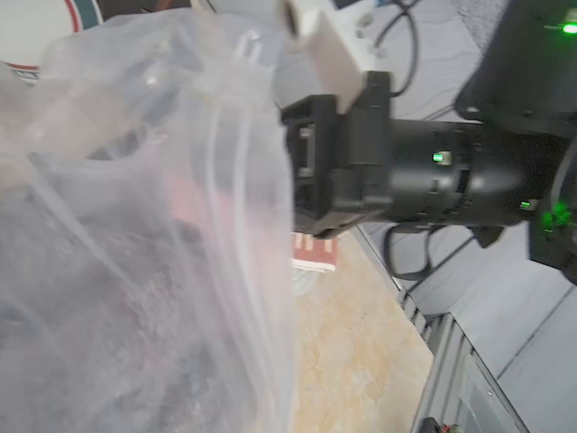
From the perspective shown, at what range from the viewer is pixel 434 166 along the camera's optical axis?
24.8 cm

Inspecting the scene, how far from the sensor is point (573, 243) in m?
0.252

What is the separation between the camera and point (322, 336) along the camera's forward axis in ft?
1.630

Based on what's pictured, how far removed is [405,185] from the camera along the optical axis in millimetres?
244

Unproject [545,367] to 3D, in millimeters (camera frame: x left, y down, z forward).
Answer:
(-410, 237, 745)

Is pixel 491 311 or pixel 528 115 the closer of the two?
pixel 528 115

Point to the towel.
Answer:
(24, 354)

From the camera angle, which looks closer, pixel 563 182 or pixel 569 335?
pixel 563 182

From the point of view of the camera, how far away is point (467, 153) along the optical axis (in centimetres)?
25.4

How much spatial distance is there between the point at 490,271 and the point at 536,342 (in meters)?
0.143

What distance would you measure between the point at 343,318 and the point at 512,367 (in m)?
0.395

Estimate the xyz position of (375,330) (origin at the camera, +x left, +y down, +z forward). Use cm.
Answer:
(-11.3, 14.8, 58.2)

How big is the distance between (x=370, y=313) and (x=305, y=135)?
0.396 metres

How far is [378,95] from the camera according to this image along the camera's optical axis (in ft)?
0.751

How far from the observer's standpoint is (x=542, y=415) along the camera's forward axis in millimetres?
780

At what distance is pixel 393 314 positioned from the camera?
0.633 m

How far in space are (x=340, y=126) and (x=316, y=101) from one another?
0.069 ft
